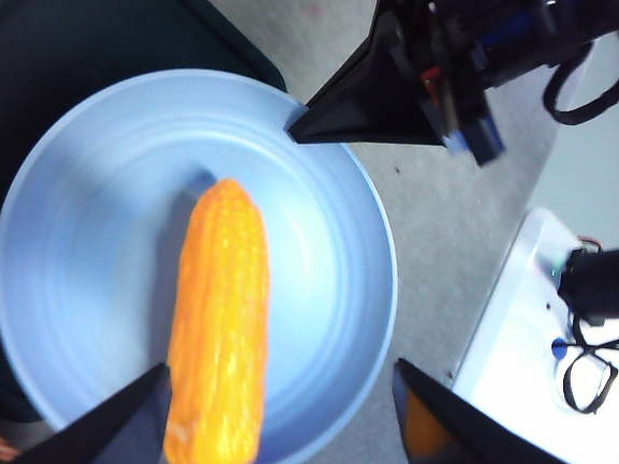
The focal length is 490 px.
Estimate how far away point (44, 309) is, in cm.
22.6
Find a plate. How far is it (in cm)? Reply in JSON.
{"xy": [83, 214], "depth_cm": 24.7}
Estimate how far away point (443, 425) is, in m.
0.090
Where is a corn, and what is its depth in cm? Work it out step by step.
Position in the image: (217, 343)
Edges: (172, 327), (267, 334)
Apparent size = sqrt((267 - 172)**2 + (334 - 327)**2) = 95 px
True size ~ 4.5 cm
Distance = focal length * true size / apparent size = 490 * 4.5 / 95 = 23.2 cm
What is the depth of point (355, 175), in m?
0.278
